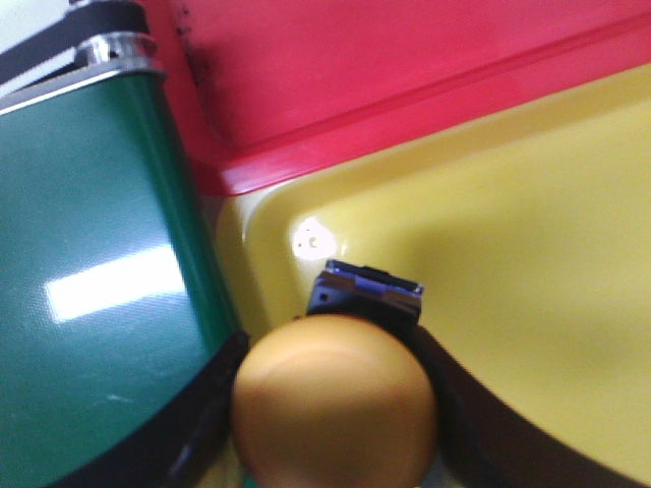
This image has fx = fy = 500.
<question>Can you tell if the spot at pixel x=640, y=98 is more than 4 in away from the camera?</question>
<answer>Yes.</answer>
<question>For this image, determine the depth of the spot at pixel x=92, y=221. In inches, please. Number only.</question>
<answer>6.4</answer>
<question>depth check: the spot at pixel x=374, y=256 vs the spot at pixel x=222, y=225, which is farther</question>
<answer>spot at pixel x=374, y=256</answer>
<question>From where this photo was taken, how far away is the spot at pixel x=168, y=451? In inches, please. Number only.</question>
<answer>2.8</answer>
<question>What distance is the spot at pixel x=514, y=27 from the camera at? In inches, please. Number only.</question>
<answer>8.6</answer>
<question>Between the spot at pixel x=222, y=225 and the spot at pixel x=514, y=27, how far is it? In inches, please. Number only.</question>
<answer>5.9</answer>
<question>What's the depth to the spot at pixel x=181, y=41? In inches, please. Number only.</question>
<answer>9.0</answer>
